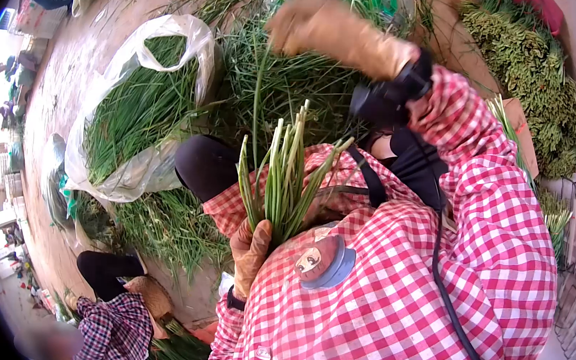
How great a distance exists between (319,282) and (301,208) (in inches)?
4.21

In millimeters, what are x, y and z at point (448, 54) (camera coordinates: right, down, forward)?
(627, -488, 599)

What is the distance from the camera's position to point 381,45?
0.533 ft

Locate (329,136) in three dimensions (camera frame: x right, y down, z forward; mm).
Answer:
(115, -119, 603)

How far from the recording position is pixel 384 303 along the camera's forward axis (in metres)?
0.138

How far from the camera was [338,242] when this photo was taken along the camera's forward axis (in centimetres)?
23.9

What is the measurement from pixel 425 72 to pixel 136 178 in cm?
72.2

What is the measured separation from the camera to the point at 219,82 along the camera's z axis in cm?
72.0

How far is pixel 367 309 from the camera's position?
5.42 inches

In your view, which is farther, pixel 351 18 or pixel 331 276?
pixel 331 276

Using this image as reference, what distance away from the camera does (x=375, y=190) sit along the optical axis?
32.5 centimetres

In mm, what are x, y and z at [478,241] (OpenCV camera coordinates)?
(159, 57, 131)

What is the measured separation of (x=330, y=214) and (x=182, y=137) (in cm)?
42.9

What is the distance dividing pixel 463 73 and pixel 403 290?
0.911 m

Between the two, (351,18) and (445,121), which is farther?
(445,121)

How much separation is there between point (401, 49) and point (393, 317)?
22.8cm

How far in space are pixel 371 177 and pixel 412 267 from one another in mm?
214

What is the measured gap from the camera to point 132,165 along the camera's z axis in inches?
21.64

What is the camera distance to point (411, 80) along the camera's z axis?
0.563 feet

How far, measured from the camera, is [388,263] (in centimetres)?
16.2
